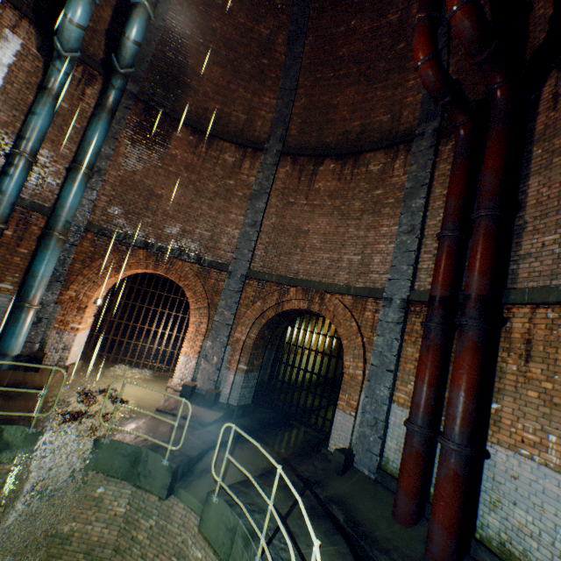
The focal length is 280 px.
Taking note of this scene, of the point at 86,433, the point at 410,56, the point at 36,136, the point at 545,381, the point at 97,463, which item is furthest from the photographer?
the point at 410,56

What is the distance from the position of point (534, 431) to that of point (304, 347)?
8068 millimetres

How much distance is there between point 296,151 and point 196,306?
272 inches

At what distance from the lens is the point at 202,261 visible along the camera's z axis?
10.2 metres

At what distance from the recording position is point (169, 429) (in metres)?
7.21

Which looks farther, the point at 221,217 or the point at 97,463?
the point at 221,217

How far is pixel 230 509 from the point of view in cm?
484

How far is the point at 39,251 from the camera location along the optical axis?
8031 mm

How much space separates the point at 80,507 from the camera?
610 centimetres

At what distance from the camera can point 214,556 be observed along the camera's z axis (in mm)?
5113

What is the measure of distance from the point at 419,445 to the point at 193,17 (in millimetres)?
14817

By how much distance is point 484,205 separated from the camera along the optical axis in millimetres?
5484

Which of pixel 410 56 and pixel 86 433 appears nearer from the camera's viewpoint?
pixel 86 433

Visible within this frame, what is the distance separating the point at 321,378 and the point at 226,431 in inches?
422

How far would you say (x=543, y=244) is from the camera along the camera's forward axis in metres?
4.96

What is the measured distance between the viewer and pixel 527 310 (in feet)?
16.1

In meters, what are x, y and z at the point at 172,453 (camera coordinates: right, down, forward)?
(-2.38, 3.80, 6.16)

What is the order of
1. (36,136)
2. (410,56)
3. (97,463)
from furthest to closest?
(410,56) → (36,136) → (97,463)

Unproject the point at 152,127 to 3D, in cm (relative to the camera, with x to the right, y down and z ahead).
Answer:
(-463, -555, 1018)

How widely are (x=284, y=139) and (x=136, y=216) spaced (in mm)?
6230

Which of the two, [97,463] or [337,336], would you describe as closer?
[97,463]

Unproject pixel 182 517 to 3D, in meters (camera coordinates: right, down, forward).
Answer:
(-2.01, 4.87, 5.76)

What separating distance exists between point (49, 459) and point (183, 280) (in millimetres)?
5794
